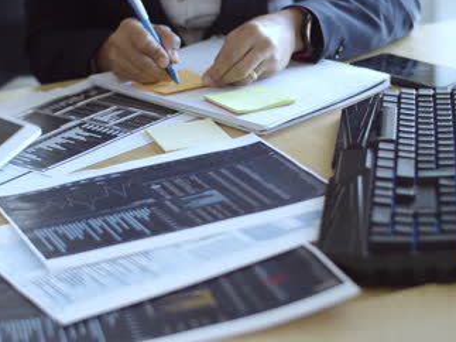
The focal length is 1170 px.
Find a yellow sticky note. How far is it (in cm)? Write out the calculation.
Pixel: (249, 99)
Edge pixels: (206, 99), (294, 99)
Span in pixels = 294 − 206 = 88 px
Real span ≈ 9.1 cm
Distance from the camera = focal length × real span ÷ span in pixels = 1170 × 9.1 ÷ 88 = 121.0 cm
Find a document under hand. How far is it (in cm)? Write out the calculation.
Pixel: (288, 84)
Edge pixels: (93, 81), (387, 84)
Span in pixels = √((387 − 93)² + (84 − 81)²) = 294 px
Real span ≈ 31.4 cm
Distance from the camera = focal length × real span ÷ span in pixels = 1170 × 31.4 ÷ 294 = 125.0 cm
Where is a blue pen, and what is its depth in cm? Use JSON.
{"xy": [146, 21], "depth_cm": 131.1}
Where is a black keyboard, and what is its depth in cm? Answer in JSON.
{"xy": [435, 190], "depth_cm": 96.9}
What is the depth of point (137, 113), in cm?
124.4
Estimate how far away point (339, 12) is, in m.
1.370
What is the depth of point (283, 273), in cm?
91.5
